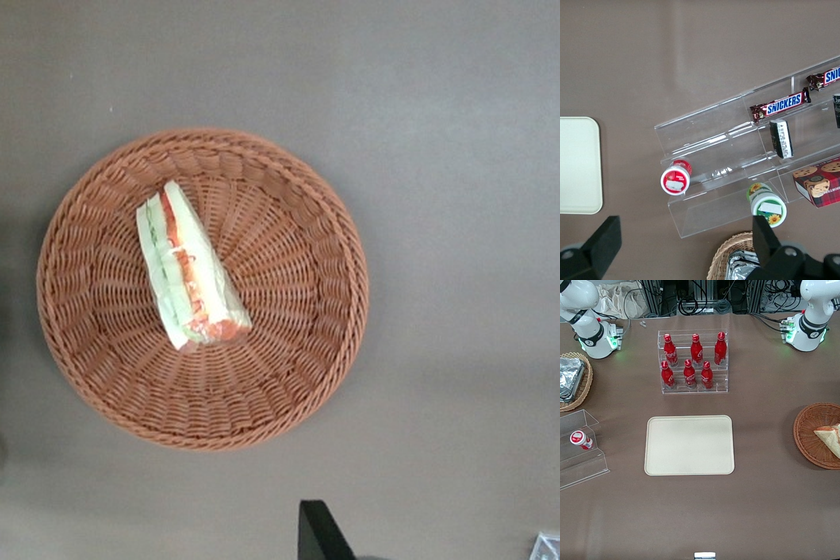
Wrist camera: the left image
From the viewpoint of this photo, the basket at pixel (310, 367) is twenty inches away.
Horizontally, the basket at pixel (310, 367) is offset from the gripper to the right.
